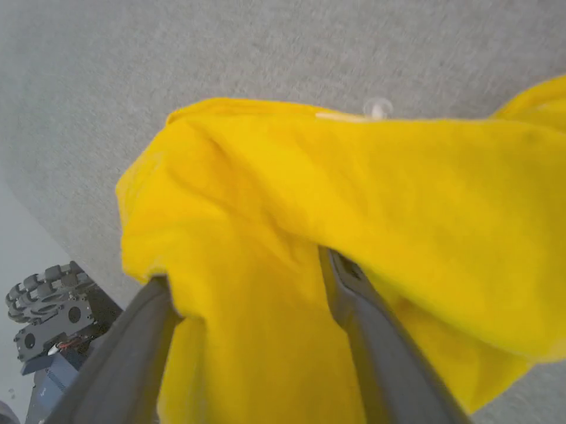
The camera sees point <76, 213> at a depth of one hundred seventy-seven millimetres.
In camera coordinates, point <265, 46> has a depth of one hundred fifty millimetres.
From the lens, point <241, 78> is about one hundred fifty-two millimetres away.
